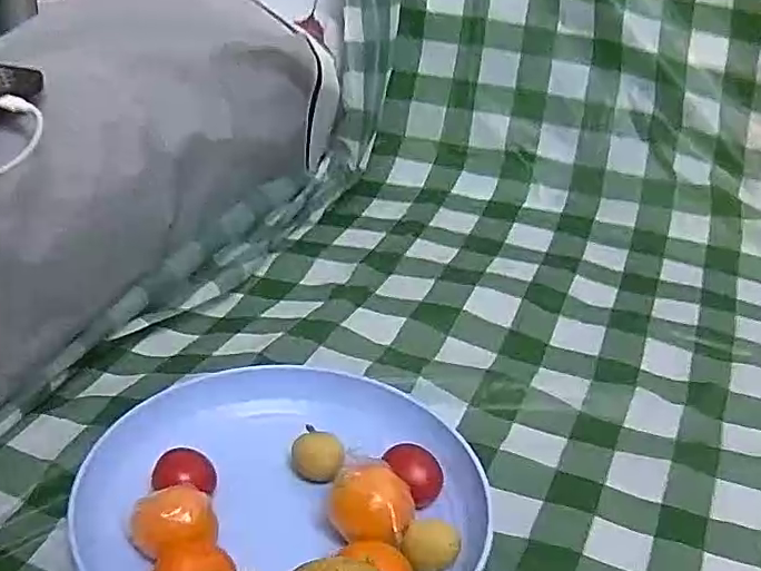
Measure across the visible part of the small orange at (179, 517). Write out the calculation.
True size ≈ 4.0 cm
Edges: (129, 532), (211, 509)
Apparent size = √((211 - 129)² + (532 - 509)²) = 85 px
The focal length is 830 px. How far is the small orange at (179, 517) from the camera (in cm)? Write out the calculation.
Depth = focal length × true size / apparent size = 830 × 4.0 / 85 = 39.1 cm
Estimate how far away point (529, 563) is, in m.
0.387
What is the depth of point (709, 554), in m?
0.392
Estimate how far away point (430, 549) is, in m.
0.368
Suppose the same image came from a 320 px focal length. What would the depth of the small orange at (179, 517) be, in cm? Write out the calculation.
Depth = focal length × true size / apparent size = 320 × 4.0 / 85 = 15.1 cm
